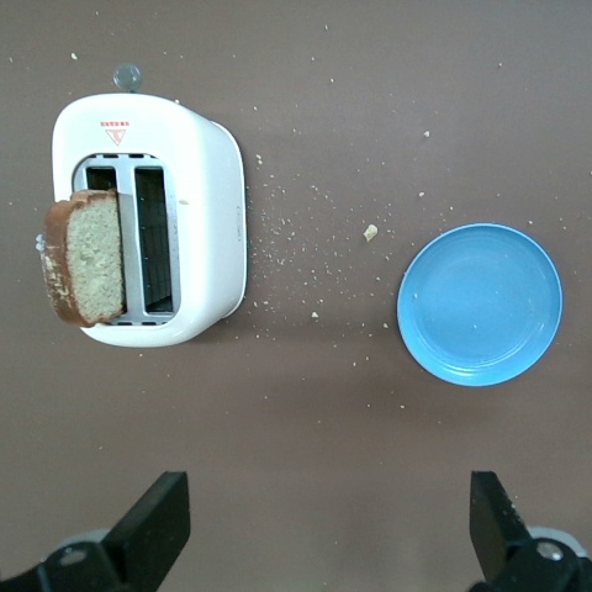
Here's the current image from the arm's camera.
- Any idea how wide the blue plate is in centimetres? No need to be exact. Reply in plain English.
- That'd be about 20 cm.
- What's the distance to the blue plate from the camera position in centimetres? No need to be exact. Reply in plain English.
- Somewhere near 59 cm.
